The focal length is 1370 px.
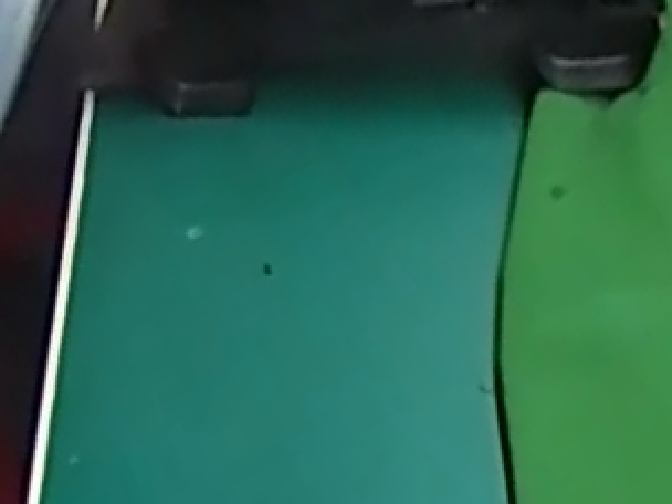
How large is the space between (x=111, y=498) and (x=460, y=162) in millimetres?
141

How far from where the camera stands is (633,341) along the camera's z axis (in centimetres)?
37.4

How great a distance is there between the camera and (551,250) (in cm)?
39.5

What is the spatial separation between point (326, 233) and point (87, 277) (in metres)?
0.072

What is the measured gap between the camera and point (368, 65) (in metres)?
0.446

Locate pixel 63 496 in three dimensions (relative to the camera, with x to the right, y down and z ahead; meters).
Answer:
(-0.072, 0.064, 0.376)

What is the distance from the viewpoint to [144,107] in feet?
1.510

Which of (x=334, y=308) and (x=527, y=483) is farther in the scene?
(x=334, y=308)

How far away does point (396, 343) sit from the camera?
15.41 inches

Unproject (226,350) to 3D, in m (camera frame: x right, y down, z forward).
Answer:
(-0.031, 0.028, 0.400)

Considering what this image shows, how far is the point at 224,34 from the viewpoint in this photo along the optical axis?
446mm

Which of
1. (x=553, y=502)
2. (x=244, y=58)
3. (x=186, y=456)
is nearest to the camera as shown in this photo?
(x=553, y=502)

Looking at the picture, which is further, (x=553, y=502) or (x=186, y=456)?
(x=186, y=456)

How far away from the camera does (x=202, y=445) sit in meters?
0.387

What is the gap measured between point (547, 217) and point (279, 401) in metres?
0.094

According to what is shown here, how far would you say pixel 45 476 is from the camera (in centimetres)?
37.4

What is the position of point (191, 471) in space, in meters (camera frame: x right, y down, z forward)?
(-0.039, 0.060, 0.386)

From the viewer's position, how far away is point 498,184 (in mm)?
416

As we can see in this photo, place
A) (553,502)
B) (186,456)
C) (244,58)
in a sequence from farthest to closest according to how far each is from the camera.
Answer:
(244,58) > (186,456) > (553,502)

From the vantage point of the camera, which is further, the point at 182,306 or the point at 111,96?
the point at 111,96

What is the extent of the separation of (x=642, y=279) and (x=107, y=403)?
15.3 cm

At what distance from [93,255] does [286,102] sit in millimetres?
82

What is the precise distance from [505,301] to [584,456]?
0.052m
